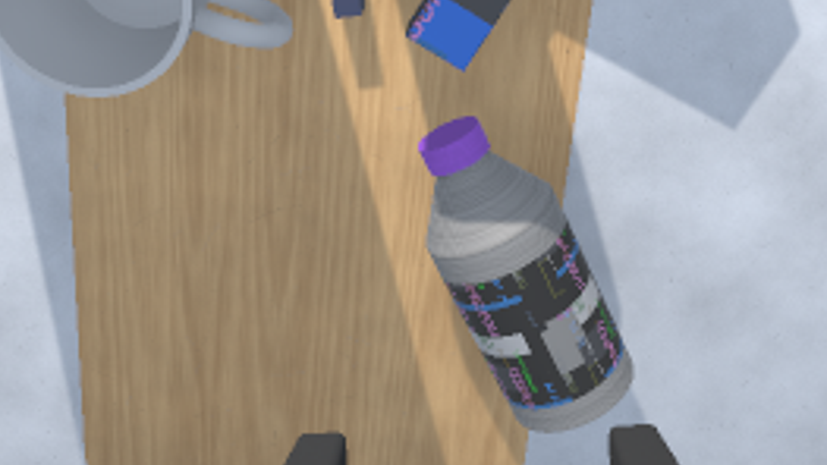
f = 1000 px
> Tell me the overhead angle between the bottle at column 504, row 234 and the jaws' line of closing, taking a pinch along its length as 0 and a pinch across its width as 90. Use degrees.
67
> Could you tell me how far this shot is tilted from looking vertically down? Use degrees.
26
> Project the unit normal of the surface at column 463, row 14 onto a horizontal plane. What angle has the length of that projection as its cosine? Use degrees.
90
